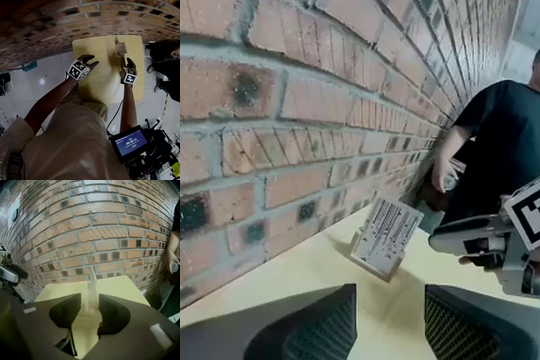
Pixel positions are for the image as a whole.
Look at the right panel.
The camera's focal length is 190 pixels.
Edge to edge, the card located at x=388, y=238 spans 0.092 metres.
